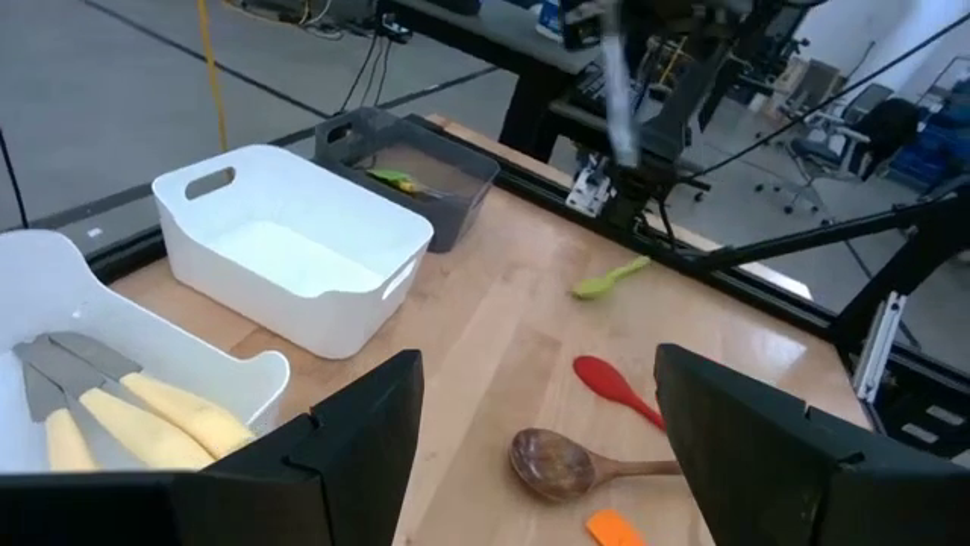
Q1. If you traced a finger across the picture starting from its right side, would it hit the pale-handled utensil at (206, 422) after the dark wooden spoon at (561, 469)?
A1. Yes.

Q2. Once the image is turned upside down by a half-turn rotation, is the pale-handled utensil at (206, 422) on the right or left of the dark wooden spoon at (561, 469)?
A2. Right.

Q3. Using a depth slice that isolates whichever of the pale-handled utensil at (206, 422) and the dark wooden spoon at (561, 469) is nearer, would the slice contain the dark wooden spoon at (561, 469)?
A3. No.

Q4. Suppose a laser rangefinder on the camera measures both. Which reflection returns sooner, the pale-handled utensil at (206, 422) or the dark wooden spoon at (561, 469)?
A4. The pale-handled utensil.

